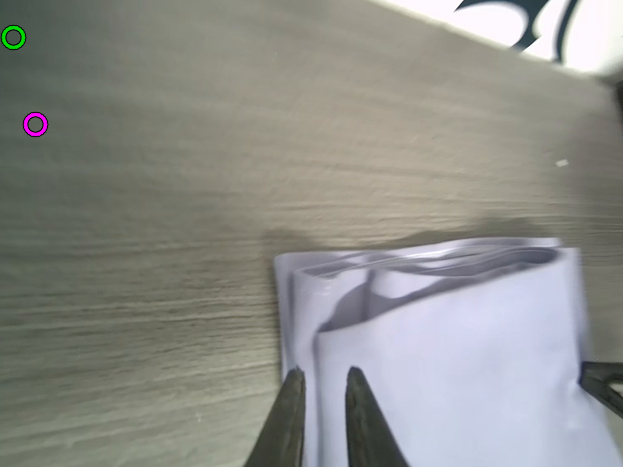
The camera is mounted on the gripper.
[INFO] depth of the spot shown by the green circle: 5.2 inches
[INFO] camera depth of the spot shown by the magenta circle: 5.1 inches
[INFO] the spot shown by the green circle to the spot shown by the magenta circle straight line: 1.6 inches
